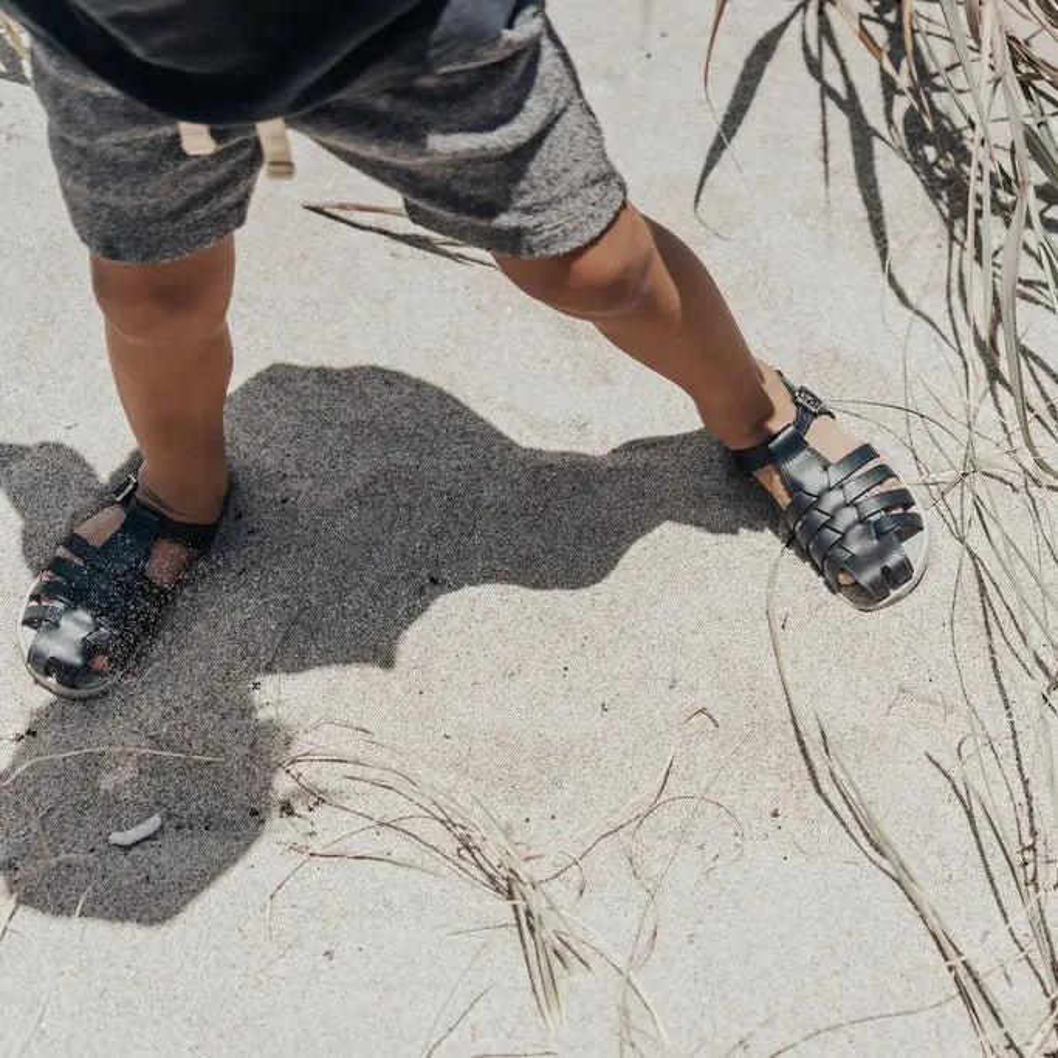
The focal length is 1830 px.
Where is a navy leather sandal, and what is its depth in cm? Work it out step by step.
Pixel: (845, 511)
Endpoints: (786, 381), (906, 592)
Span in pixels = sqrt((906 - 786)^2 + (592 - 381)^2) = 243 px
Physical span: about 15.8 cm
Distance = focal length * physical span / span in pixels = 1830 * 15.8 / 243 = 119.0 cm
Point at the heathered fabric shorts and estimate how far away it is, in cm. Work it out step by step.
Pixel: (395, 132)
Endpoints: (56, 164), (600, 146)
Span in pixels = sqrt((600 - 56)^2 + (164 - 146)^2) = 544 px
Physical span: about 27.5 cm
Distance = focal length * physical span / span in pixels = 1830 * 27.5 / 544 = 92.5 cm
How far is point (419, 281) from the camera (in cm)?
135.8
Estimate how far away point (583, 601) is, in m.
1.197
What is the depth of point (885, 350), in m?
1.307
